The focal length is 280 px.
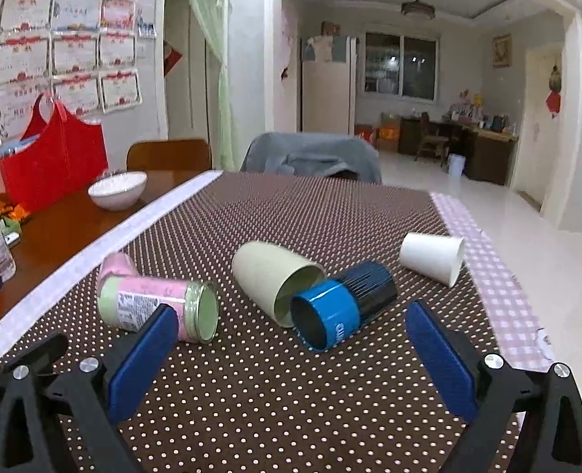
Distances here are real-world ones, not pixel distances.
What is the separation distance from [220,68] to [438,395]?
8.373ft

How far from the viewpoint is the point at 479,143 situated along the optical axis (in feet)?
9.91

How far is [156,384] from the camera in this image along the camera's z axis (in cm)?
23.2

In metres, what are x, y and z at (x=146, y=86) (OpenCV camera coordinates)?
(-0.816, -0.836, 1.270)

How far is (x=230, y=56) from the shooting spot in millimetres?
2070

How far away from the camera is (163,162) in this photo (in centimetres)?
103.4

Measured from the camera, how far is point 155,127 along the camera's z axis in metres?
1.44

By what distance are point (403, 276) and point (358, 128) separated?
15.893 feet

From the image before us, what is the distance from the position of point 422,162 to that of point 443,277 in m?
4.20

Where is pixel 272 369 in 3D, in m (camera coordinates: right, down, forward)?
(-0.018, 0.134, 0.263)

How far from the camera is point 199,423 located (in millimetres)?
202

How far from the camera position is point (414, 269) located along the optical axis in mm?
390

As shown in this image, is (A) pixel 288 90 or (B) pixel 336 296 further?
(A) pixel 288 90

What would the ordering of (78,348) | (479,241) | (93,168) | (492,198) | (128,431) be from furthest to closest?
(492,198), (93,168), (479,241), (78,348), (128,431)

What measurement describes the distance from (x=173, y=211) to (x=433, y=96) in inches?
203.81

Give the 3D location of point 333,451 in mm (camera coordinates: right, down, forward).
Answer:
(35, 180, 183)

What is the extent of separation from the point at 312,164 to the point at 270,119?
158.1 cm

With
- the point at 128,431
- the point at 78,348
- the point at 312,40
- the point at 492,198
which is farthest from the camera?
the point at 312,40

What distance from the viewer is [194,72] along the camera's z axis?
2.07 meters

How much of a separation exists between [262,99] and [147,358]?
251.7 centimetres

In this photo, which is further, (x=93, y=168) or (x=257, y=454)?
(x=93, y=168)

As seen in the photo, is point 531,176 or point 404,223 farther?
point 531,176

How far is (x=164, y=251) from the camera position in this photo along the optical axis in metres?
0.45
